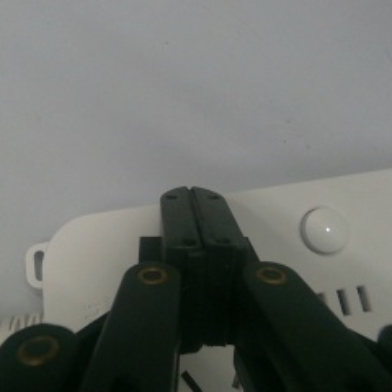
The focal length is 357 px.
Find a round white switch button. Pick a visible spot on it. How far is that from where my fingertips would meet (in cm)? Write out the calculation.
Where the fingertips would meet: at (178, 216), depth ≈ 11.2 cm
Round white switch button: at (324, 227), depth ≈ 11.7 cm
Forward = object depth − fingertip depth = 11.7 − 11.2 = 0.5 cm
Right of the fingertips ≈ 4.9 cm
Down from the fingertips ≈ 0.4 cm
Total distance = √(forward² + right² + down²) = √(0.5² + 4.9² + 0.4²) = 4.9 cm
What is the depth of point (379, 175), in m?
0.12
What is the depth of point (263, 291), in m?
0.07
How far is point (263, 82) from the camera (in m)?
0.17
